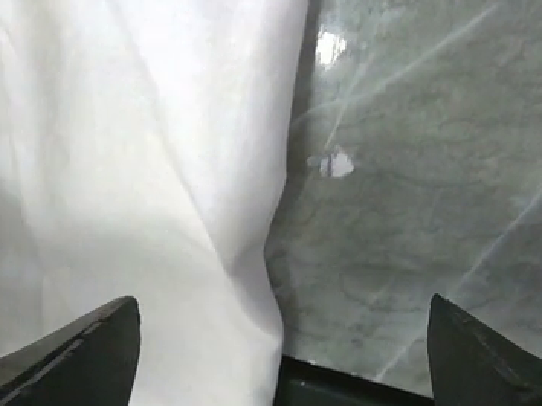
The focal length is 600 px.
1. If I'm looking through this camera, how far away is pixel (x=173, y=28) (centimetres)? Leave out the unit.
15.8
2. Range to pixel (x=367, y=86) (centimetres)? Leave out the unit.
15.2
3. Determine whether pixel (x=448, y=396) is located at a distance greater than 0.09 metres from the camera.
yes
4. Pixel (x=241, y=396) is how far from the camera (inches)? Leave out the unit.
7.8
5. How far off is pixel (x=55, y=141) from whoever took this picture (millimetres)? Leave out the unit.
200
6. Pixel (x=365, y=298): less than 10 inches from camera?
yes
